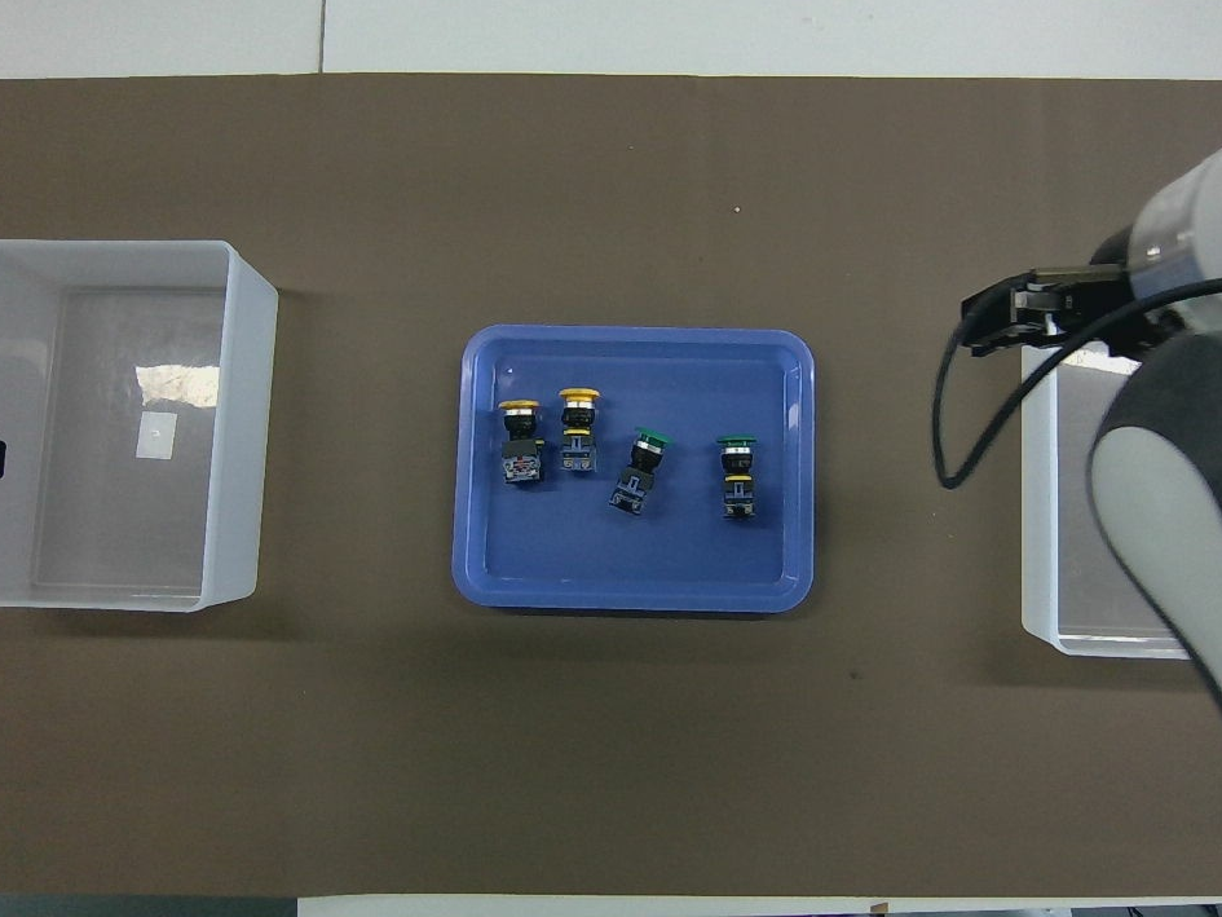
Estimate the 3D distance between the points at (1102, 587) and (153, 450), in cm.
91.6
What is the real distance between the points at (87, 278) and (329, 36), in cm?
34.1
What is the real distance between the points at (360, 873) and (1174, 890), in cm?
74.7
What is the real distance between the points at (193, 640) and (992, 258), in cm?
85.4
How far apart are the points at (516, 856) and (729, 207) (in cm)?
65.1
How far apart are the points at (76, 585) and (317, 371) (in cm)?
30.1
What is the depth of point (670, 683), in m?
0.84
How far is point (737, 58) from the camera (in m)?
0.90
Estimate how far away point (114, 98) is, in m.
0.90
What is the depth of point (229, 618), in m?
0.84
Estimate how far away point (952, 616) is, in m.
0.84
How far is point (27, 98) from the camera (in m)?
0.91
